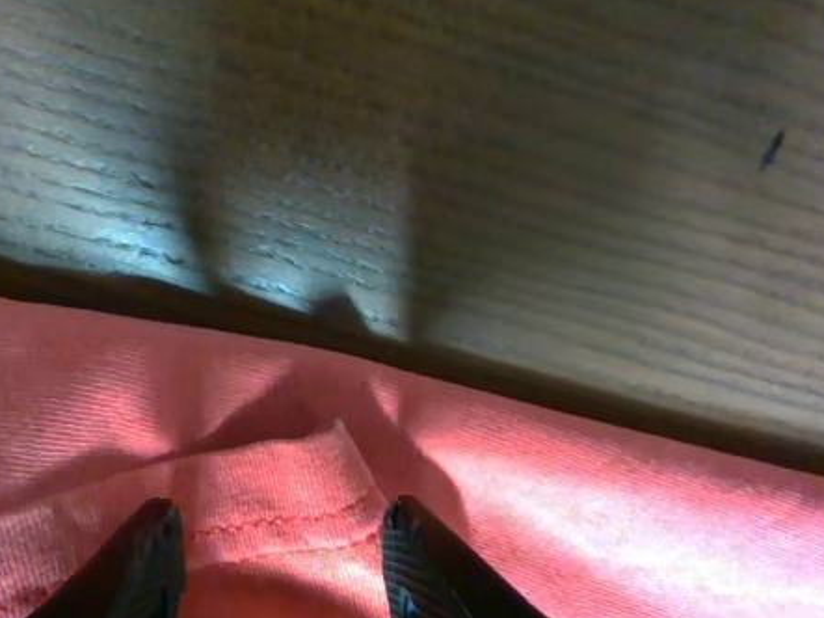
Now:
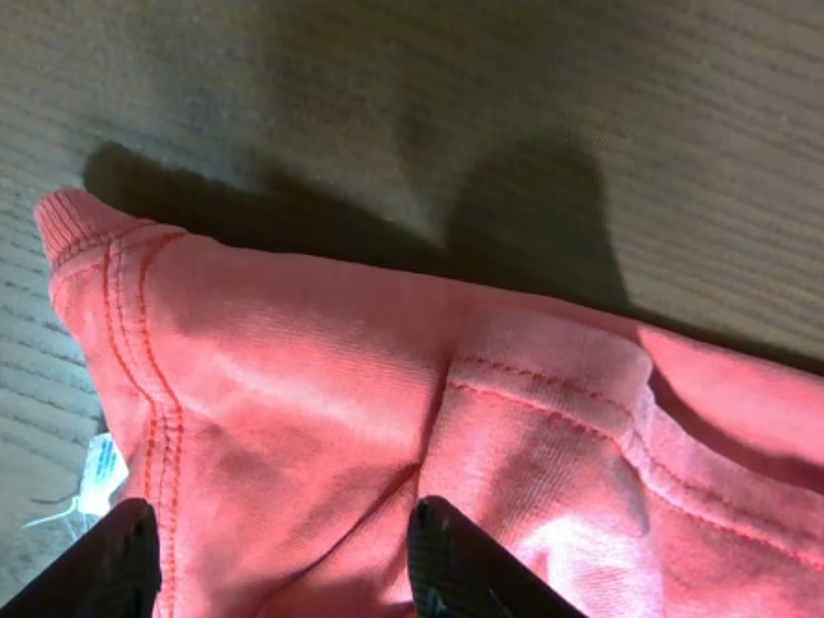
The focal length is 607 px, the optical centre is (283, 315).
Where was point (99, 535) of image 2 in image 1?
on the gripper
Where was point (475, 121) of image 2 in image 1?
[154, 103]
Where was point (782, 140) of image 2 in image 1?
[640, 103]
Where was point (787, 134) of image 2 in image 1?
[649, 94]
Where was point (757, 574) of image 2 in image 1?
out of view
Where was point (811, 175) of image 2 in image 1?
[690, 155]
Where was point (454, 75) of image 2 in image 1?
[107, 33]
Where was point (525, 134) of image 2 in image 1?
[235, 118]
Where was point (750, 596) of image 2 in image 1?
out of view
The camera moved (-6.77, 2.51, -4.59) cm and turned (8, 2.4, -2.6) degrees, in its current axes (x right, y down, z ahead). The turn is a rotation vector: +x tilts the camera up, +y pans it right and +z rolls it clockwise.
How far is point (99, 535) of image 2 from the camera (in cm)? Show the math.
Same point in image 1: it moves with the camera, so can't triangulate
Estimated depth: about 7.7 cm
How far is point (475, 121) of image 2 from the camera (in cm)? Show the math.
Same point in image 1: (154, 103)
Lens distortion: small
Corrected for the turn = (154, 103) rotated by (-8, -2.4, 2.6) degrees = (140, 187)
Parallax in x = 140 - 475 = -335 px
Pixels from centre = 140 - 283 = -143 px
Depth = (focal length * move right - pixels from centre * move ahead) / parallax = (607 * (-6.77) - (-143) * (-4.59)) / (-335) = (-4109.39 - 656.37) / (-335) = -4765.76 / (-335) = 14.2 cm
